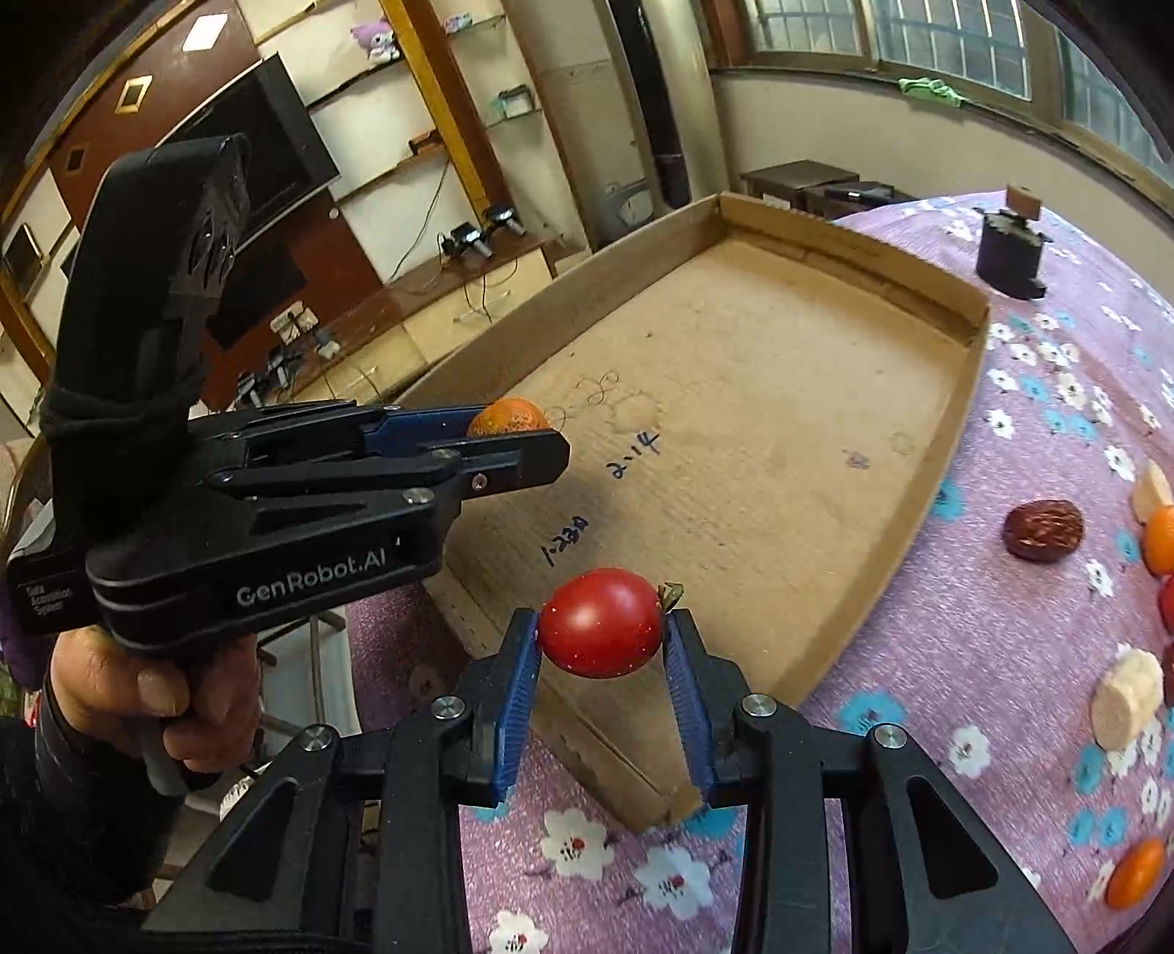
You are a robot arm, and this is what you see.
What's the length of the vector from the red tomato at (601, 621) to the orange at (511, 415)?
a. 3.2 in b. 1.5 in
a
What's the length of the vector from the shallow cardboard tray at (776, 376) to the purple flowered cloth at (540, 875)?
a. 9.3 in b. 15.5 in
a
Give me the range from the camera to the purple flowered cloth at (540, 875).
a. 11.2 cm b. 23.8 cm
a
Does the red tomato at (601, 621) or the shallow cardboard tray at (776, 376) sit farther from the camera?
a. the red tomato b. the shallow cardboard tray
b
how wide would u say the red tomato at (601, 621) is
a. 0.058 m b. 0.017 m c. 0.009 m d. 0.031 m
d
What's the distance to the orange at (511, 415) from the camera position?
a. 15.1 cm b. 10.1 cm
a
